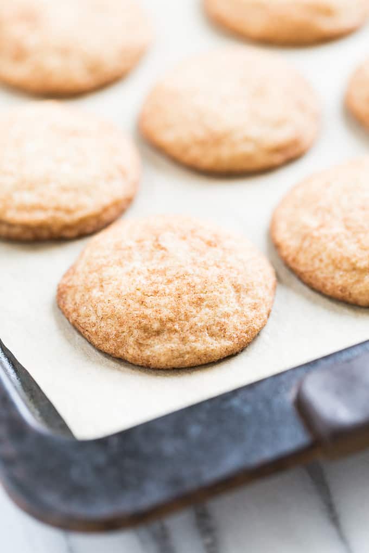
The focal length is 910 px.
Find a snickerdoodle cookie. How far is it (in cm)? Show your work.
Location: (169, 292)
Edges: (57, 290), (273, 292)
Size in pixels = √((273 - 57)² + (292 - 290)²) = 216 px
Physical size ≈ 7.4 cm
Distance from the camera = focal length · physical size / size in pixels = 910 · 7.4 / 216 = 31.2 cm
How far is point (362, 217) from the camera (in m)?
0.33
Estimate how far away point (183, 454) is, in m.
0.26
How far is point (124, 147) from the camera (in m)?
0.38
